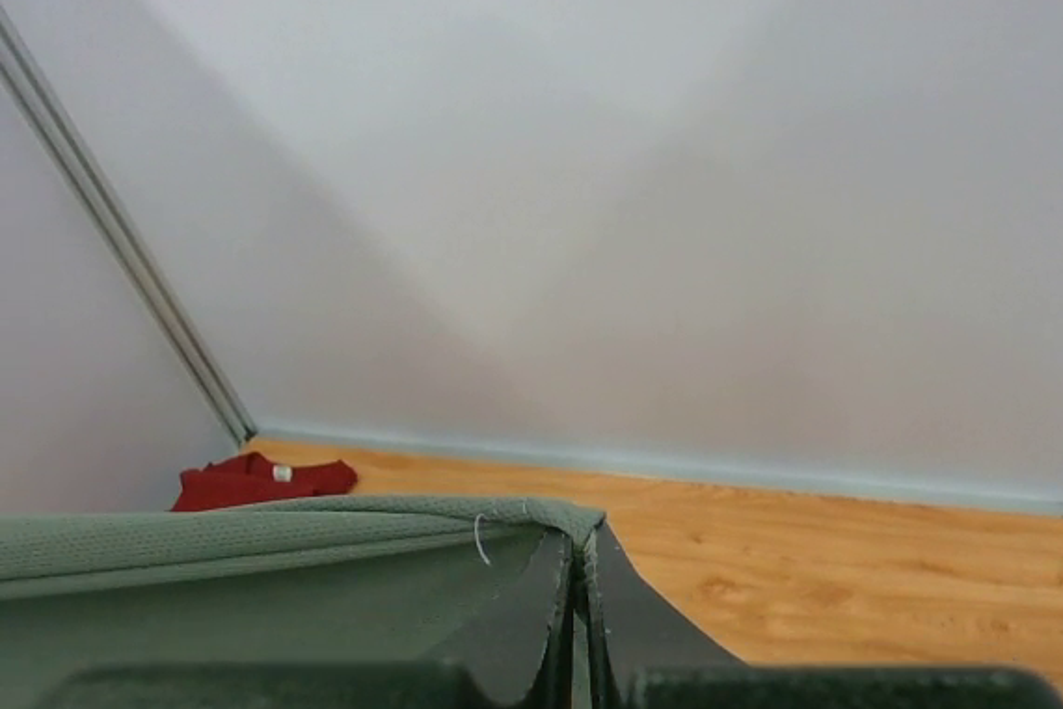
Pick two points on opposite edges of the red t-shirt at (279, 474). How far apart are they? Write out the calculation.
Actual span ~ 23.6 cm
Opposite edges: (180, 486), (349, 466)
Span in the image = sqrt((349 - 180)**2 + (486 - 466)**2) = 170 px
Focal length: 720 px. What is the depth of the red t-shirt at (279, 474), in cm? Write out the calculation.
Distance = focal length * actual span / span in the image = 720 * 23.6 / 170 = 100.0 cm
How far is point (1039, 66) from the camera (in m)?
0.531
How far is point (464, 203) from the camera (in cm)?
75.7
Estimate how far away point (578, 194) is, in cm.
71.3
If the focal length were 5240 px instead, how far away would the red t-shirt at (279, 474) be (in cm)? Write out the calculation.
Distance = focal length * actual span / span in the image = 5240 * 23.6 / 170 = 727.4 cm
